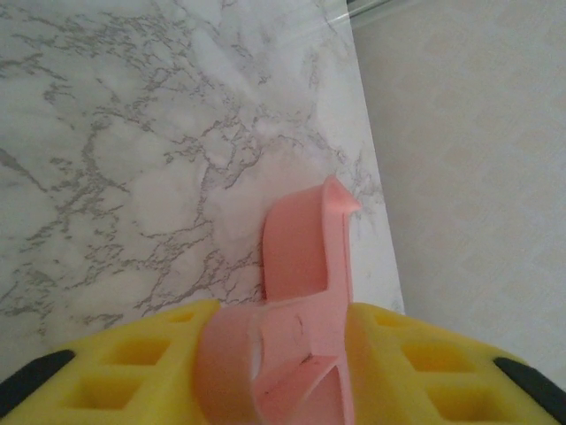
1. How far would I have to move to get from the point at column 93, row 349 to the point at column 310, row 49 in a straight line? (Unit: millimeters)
248 millimetres
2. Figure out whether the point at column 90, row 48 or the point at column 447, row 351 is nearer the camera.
the point at column 447, row 351
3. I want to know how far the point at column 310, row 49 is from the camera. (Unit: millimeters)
258 millimetres
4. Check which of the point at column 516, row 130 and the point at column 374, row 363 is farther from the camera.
the point at column 516, row 130
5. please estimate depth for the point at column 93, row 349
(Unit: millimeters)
68 millimetres
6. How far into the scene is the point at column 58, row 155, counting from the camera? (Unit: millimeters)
89 millimetres
